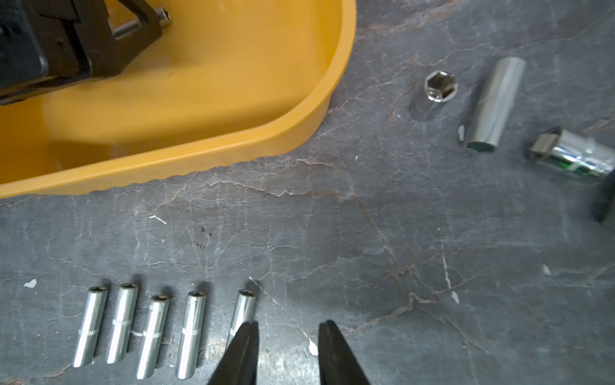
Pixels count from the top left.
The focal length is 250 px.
Query: What depth would a depth sensor at the camera report for the surface at (326, 357)?
Result: 0.079 m.
Query: Estimate the distance between the camera and the surface at (262, 278).
Result: 0.158 m.
Query: what depth is the surface at (375, 110) at
Result: 0.164 m.
Query: What's the z-distance of the surface at (79, 93) from the camera?
Result: 0.181 m.
Query: Estimate how far from the lens the surface at (223, 225) is.
Result: 0.164 m.
Query: Give me the range from the camera to the surface at (33, 141).
Result: 0.175 m.
